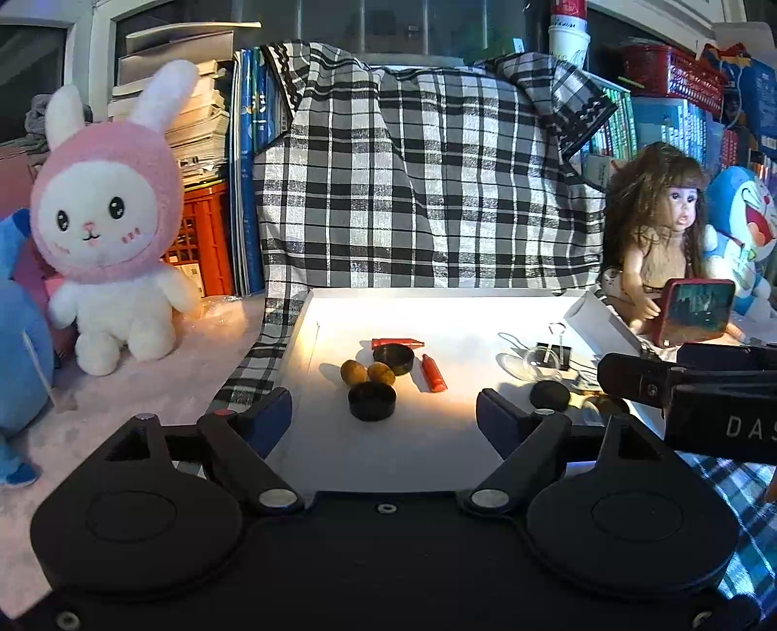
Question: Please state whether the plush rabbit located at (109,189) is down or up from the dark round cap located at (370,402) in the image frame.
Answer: up

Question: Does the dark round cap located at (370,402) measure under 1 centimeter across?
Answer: No

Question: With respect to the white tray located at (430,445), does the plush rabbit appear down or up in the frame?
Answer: up

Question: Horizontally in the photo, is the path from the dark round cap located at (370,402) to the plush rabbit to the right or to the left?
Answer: left

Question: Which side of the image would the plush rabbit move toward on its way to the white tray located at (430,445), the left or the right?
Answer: right

